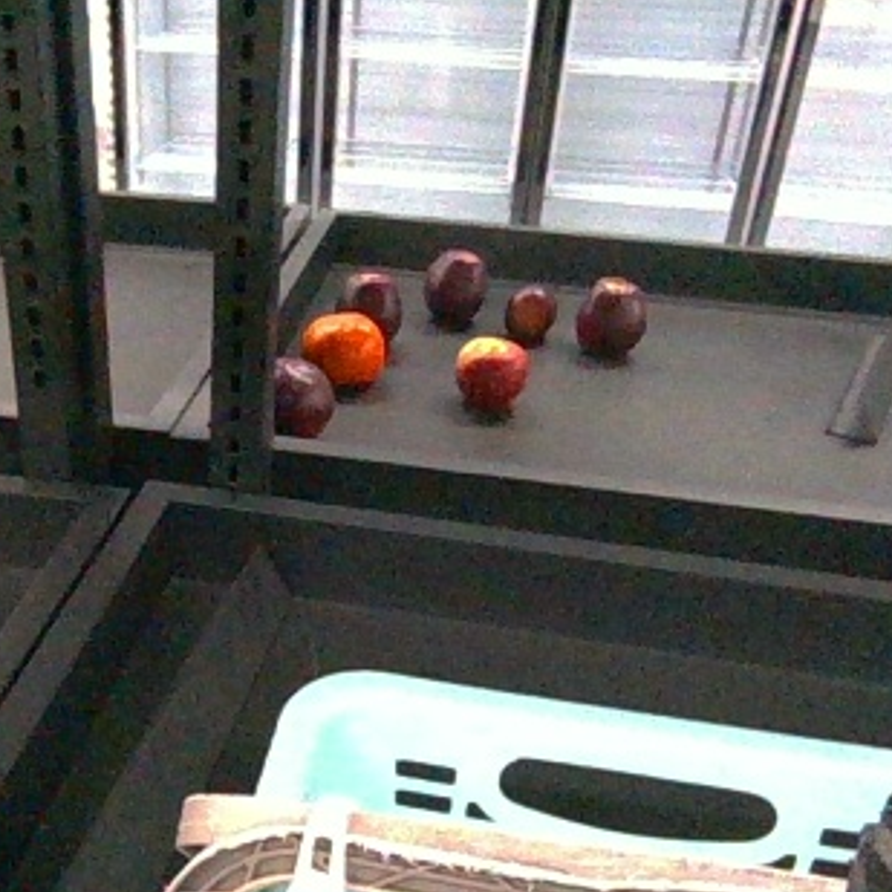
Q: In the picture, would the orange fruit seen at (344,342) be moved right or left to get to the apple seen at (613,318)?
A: right
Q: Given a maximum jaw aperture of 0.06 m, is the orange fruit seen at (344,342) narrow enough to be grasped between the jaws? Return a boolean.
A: false
